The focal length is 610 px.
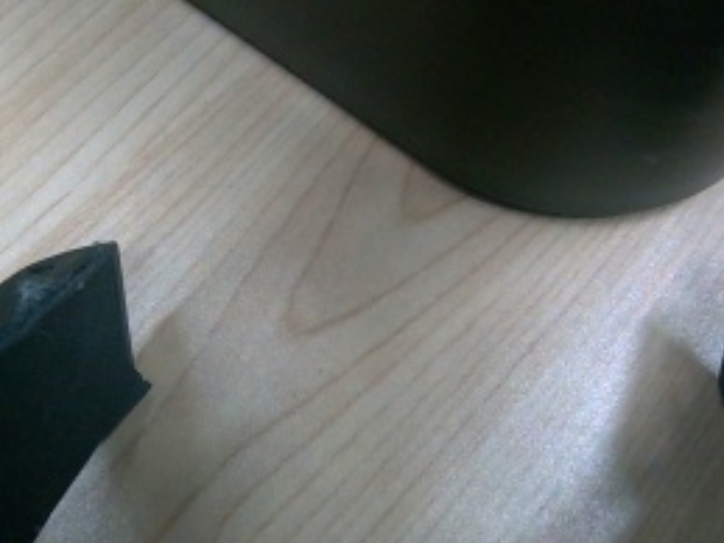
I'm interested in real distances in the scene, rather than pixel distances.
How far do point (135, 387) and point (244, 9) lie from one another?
0.230ft

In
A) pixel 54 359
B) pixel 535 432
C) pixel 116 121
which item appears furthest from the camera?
pixel 116 121

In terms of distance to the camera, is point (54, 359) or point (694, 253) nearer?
point (54, 359)

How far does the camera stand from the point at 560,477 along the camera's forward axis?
0.296 feet

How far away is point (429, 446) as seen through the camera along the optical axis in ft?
0.302

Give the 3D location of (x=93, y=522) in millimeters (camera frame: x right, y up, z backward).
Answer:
(-38, -36, -88)

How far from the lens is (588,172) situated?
92 mm

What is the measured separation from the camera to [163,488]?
90mm

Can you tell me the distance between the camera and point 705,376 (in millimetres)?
96

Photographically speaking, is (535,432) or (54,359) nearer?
(54,359)

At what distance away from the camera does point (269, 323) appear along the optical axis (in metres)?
0.099

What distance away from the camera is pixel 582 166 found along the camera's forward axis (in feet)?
0.297

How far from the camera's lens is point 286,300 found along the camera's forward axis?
10.1 centimetres

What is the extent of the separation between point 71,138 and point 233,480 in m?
0.070

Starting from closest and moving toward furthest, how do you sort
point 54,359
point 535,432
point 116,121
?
point 54,359 → point 535,432 → point 116,121

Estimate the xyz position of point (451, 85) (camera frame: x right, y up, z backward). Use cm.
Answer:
(1.3, 2.7, -8.7)

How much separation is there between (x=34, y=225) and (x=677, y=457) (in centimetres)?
11.2

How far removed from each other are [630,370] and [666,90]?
44 millimetres

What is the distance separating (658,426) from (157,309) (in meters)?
0.081

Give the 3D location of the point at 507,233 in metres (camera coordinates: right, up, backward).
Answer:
(0.025, 0.007, -0.106)

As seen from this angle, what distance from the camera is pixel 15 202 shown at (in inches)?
4.26

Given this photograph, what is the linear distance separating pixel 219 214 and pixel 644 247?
0.074 meters
